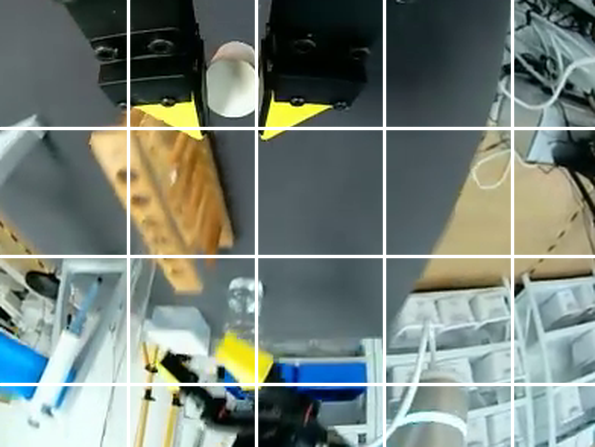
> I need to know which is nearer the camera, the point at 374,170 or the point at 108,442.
It's the point at 374,170.
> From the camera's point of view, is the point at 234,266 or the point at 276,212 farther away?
The point at 234,266 is the more distant one.
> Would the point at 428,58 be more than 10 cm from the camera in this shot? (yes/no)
Yes.
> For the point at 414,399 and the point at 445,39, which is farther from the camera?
It's the point at 414,399.
